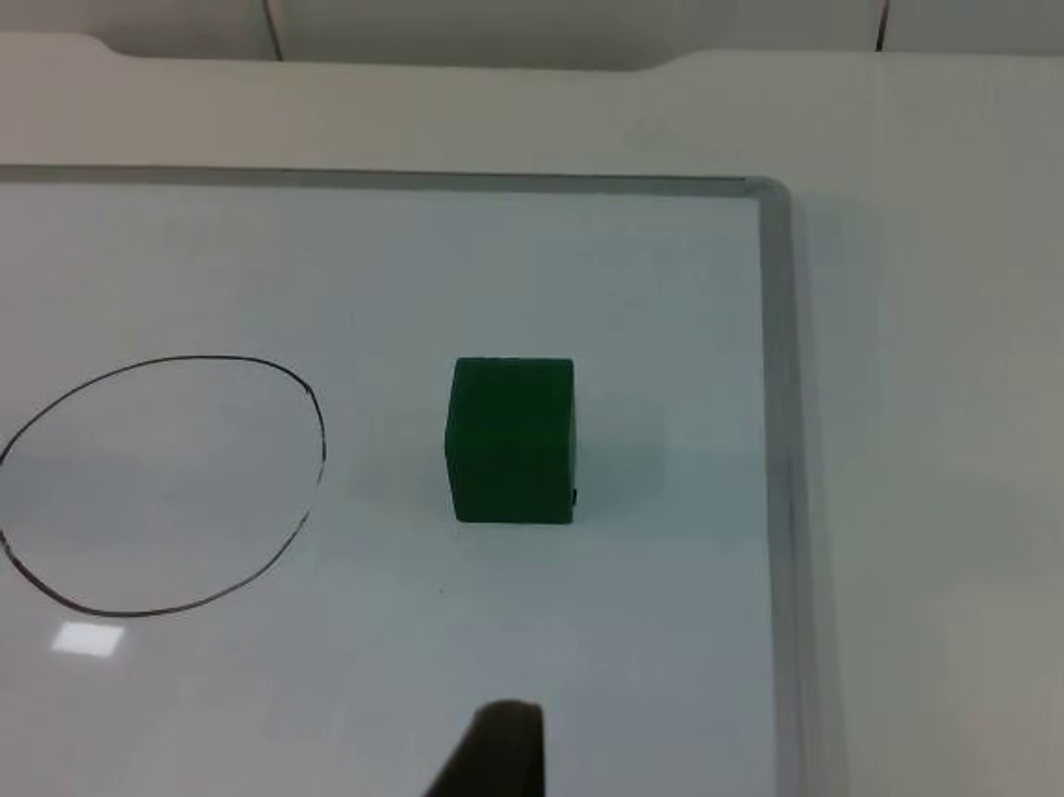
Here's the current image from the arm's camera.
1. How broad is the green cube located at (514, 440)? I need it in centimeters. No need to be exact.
Best guess: 5 cm.
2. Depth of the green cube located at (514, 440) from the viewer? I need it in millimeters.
Its depth is about 429 mm.
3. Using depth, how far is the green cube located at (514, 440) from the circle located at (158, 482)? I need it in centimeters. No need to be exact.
About 17 cm.
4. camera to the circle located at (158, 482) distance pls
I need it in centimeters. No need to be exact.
Close to 49 cm.
